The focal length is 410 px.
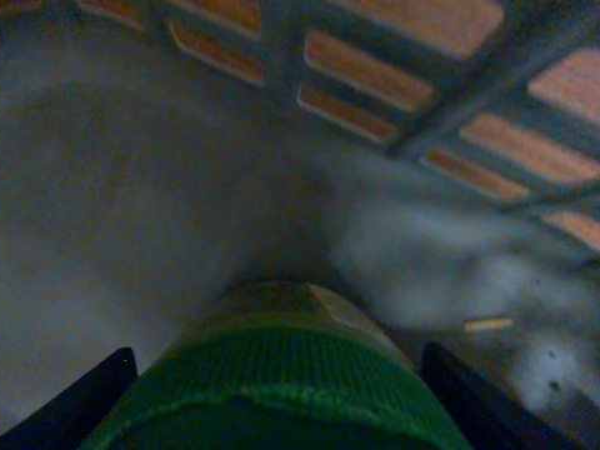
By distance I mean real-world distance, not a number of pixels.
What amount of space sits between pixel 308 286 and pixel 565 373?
83 millimetres

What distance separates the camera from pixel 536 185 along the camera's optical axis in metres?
0.09

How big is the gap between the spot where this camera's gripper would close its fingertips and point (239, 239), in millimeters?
44

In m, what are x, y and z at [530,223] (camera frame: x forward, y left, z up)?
(0.113, -0.063, 0.000)

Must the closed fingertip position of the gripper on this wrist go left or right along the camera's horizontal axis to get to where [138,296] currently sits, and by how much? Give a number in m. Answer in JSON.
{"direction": "left", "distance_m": 0.046}

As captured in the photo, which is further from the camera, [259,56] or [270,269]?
[270,269]

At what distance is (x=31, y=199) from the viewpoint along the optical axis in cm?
12.4

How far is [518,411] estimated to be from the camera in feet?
0.21

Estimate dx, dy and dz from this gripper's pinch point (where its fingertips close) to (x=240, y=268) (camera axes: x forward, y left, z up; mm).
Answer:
(31, 13, 21)

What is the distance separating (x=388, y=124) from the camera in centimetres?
9.4

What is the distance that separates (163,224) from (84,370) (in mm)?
53

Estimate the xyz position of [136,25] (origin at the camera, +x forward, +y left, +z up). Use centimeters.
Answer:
(10.6, 4.4, 5.3)

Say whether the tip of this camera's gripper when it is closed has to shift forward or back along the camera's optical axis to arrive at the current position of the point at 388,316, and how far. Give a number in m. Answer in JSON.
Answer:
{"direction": "forward", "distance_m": 0.032}

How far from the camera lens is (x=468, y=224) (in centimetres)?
12.1

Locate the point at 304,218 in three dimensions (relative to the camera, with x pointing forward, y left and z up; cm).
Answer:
(12.5, -0.1, 0.2)

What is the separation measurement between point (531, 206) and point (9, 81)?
15.2 centimetres

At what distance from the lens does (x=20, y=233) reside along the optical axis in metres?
0.12

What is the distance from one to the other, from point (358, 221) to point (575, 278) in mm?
64

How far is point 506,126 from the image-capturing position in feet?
0.24

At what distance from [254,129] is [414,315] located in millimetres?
75

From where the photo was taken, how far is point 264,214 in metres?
0.12

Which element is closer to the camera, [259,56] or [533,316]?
[259,56]

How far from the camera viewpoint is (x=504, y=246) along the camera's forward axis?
122 mm

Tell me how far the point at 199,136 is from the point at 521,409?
104mm
